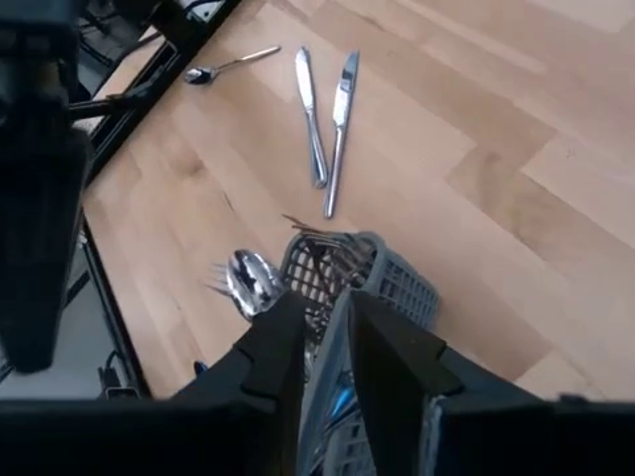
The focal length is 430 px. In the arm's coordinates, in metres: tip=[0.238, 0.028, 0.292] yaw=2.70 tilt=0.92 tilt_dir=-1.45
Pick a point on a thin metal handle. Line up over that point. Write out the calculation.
Thin metal handle: at (339, 130)
Spot straight below the gripper: (520, 375)
Offset right in the image ≈ -0.140 m
Offset up in the image ≈ 0.278 m
Image right, in the arm's axes = (cos(yaw), sin(yaw)) = (cos(2.70), sin(2.70)) = (-0.904, 0.427)
Image up, in the arm's axes = (-sin(yaw), cos(yaw)) = (-0.427, -0.904)
Move = offset right × image right + offset up × image up = -0.140 × (-0.904, 0.427) + 0.278 × (-0.427, -0.904) = (0.008, -0.311) m
Goal = tip + move = (0.238, 0.028) + (0.008, -0.311) = (0.246, -0.283) m
Distance to move = √(0.008² + (-0.311)²) = 0.311 m
Lined up to begin with (within 0.02 m)? 0.311 ≥ 0.02, so no
